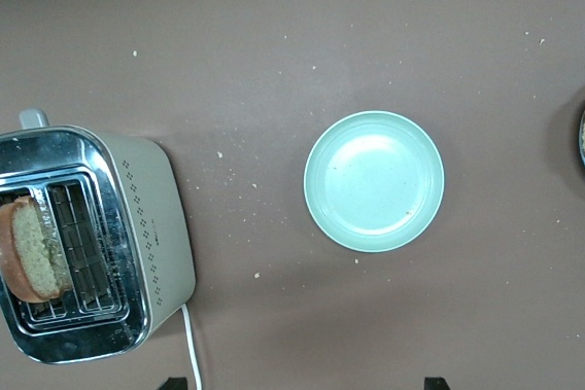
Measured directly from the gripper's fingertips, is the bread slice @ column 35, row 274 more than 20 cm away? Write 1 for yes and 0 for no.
1
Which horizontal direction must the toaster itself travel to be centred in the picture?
right
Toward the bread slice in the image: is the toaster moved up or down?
down
